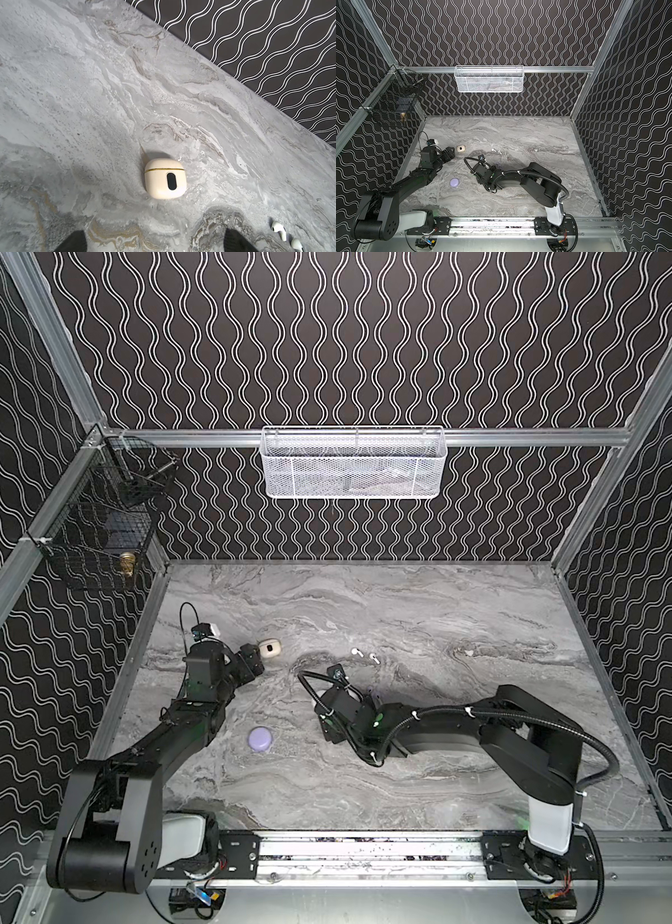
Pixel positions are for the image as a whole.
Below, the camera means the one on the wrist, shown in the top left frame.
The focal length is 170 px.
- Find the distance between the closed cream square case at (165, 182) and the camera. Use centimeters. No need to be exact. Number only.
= 20
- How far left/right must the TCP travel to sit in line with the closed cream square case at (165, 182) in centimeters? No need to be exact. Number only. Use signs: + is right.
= 1
